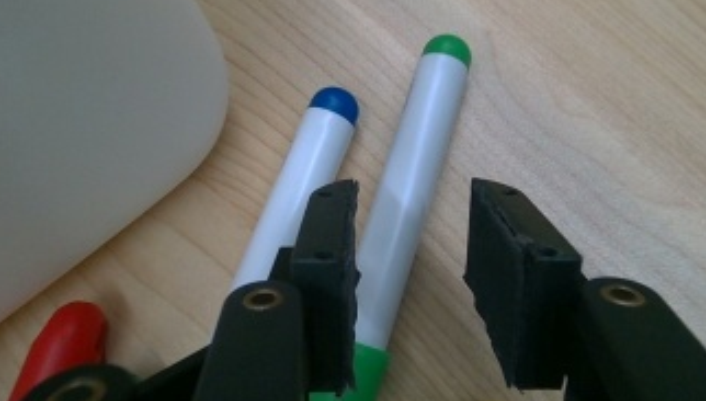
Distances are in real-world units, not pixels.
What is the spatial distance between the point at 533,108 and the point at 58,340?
0.14 metres

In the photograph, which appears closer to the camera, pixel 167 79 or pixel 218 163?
pixel 167 79

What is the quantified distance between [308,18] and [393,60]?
0.03 meters

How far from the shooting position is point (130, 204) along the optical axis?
123mm

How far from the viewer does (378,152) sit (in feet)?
0.46

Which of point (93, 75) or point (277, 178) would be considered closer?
point (93, 75)

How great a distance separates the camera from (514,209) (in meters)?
0.08

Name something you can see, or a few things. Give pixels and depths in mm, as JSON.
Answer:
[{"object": "green-capped marker", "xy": [424, 152], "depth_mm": 126}, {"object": "bin", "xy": [29, 86], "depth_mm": 78}, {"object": "blue-capped marker", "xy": [308, 161], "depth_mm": 128}]

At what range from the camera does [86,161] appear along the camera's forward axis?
10.0 centimetres

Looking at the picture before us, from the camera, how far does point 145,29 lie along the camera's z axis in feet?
0.29

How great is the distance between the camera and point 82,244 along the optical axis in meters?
0.12

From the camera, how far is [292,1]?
0.521 feet

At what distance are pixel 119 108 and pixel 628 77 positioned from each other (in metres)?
0.14

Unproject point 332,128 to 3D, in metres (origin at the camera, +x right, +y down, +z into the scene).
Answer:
(-0.006, -0.020, 0.130)

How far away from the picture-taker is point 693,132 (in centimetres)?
13.1

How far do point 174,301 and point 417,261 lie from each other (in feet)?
0.23

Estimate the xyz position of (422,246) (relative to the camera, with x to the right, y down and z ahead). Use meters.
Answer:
(0.019, 0.013, 0.131)
